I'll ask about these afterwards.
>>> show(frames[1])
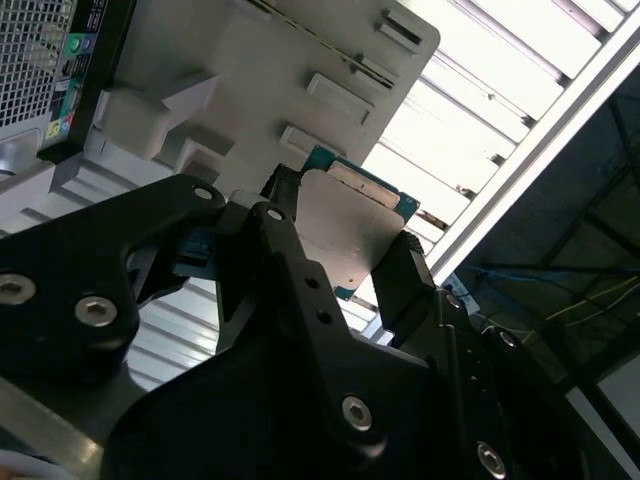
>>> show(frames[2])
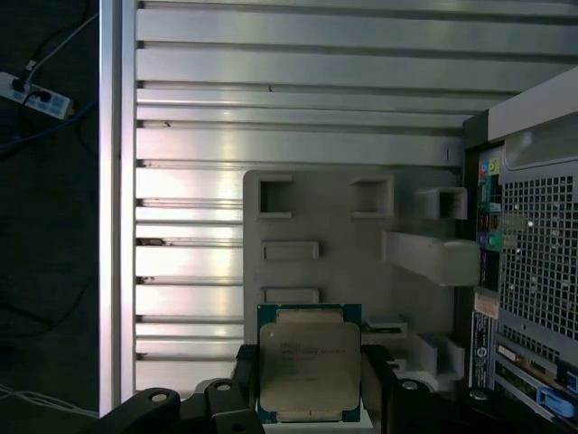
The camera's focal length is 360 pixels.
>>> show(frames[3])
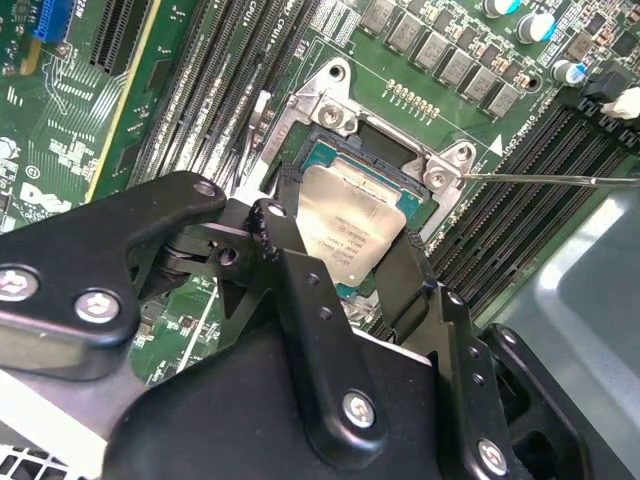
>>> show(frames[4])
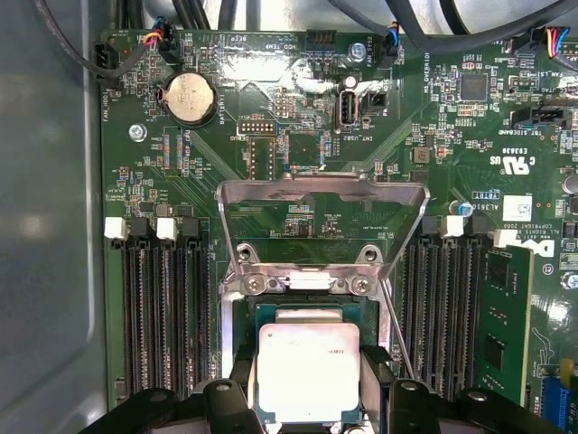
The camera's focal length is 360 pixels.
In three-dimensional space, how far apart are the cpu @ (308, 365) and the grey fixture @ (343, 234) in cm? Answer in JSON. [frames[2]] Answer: {"result_cm": 22.2}
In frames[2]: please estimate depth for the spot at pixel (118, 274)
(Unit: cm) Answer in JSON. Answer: {"result_cm": 36.5}
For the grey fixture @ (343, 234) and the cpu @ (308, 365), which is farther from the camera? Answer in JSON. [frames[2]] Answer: {"result": "grey fixture"}
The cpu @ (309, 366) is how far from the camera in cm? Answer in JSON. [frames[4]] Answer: {"result_cm": 14.8}
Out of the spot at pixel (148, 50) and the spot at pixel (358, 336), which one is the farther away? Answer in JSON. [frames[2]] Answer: {"result": "spot at pixel (148, 50)"}
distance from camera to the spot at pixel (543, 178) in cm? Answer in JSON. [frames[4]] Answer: {"result_cm": 15.9}
